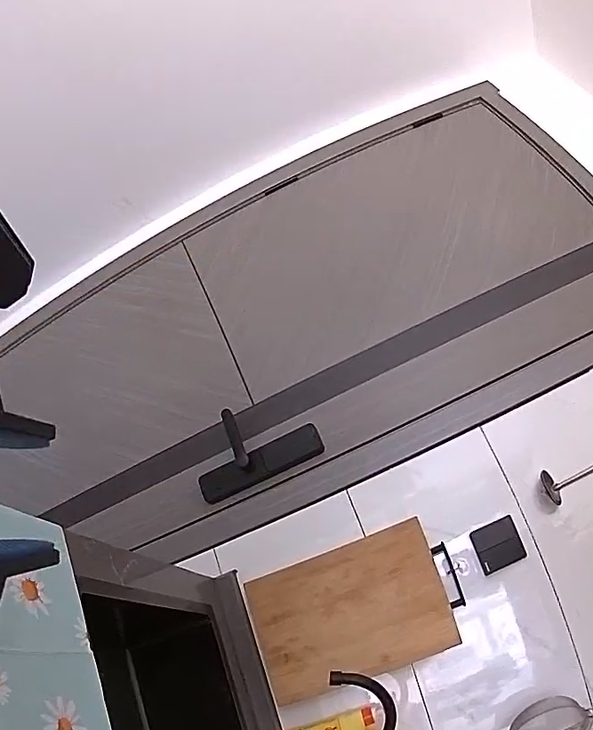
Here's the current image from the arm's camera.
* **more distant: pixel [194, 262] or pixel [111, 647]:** pixel [194, 262]
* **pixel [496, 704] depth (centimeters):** 79.1
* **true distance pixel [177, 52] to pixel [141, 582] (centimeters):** 121.4
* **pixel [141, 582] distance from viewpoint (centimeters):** 73.5
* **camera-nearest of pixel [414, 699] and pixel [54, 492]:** pixel [414, 699]
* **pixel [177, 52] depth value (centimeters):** 119.6
